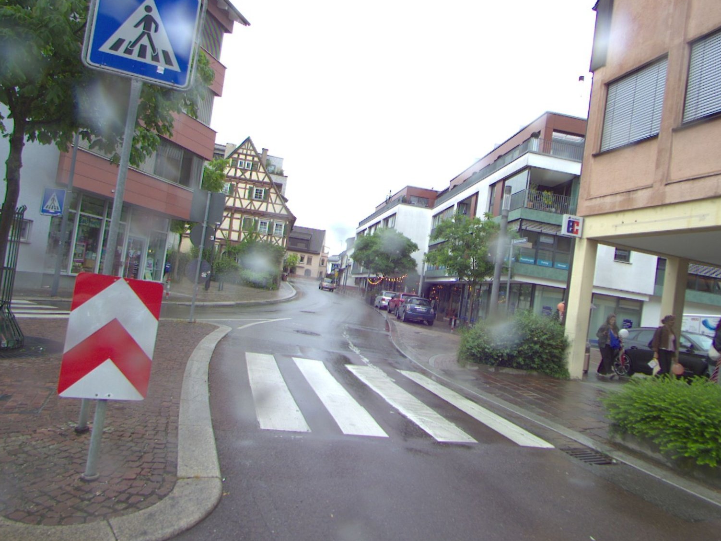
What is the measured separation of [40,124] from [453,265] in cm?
1946

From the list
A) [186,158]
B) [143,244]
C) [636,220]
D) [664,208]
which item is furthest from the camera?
[186,158]

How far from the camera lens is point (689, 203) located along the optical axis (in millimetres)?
8097

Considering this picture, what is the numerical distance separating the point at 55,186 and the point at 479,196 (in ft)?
83.2

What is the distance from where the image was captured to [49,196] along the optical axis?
14.0m

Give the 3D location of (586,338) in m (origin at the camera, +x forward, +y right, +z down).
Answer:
(10.34, 4.99, 1.46)

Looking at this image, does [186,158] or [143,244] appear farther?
[186,158]

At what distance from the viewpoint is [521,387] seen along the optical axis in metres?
8.92

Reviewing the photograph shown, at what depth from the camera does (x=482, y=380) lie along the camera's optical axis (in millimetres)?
10318

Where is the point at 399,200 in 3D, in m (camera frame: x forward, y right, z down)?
(47.02, 3.88, -6.65)

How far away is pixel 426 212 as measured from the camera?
46.4 m

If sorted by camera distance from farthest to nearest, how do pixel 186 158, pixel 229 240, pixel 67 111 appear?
1. pixel 229 240
2. pixel 186 158
3. pixel 67 111

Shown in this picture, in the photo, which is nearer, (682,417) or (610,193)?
(682,417)

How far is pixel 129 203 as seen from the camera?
1815cm

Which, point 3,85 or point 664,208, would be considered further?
point 664,208

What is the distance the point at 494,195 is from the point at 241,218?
80.7 ft

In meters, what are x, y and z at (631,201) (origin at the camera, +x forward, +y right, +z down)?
(9.26, 5.36, -1.31)

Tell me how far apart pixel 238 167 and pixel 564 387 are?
4032 centimetres

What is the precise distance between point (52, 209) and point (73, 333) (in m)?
7.79

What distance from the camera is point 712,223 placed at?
7.66 meters

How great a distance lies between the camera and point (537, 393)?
10.3 metres

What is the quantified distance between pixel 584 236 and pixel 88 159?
1560cm

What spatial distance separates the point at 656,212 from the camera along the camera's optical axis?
28.7 ft
